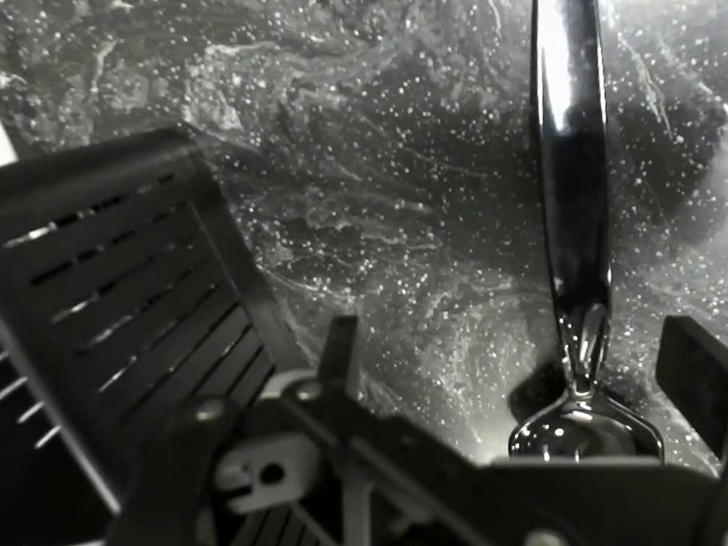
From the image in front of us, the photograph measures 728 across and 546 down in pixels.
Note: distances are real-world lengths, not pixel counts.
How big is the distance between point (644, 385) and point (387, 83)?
0.494ft

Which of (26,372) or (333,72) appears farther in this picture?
(333,72)

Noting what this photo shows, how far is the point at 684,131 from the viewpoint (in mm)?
174

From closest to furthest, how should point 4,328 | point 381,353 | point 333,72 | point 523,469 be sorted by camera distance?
point 523,469
point 4,328
point 333,72
point 381,353

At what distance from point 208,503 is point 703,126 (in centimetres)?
17.8

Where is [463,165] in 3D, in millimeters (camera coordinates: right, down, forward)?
(35, -38, 194)

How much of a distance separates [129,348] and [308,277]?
0.277 ft

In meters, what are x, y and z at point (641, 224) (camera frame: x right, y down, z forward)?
(0.097, -0.017, 0.189)

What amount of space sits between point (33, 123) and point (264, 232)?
0.099 metres

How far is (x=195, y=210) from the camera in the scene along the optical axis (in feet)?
0.659

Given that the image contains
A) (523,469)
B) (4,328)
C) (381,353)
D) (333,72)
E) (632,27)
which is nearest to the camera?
(523,469)

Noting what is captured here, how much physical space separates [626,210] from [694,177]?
23 mm

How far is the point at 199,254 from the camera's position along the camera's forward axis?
0.195m

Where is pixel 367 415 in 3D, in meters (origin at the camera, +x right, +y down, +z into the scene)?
(0.001, 0.026, 0.102)

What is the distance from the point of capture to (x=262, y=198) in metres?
0.216

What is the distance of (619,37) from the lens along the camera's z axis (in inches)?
6.66

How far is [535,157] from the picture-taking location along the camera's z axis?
18.7 cm

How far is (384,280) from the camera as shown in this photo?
0.218 metres

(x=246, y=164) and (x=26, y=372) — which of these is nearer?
(x=26, y=372)

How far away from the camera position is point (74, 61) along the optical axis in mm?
214

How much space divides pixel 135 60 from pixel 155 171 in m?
0.050

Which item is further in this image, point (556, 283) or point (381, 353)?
point (381, 353)

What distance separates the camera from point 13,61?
0.219 meters
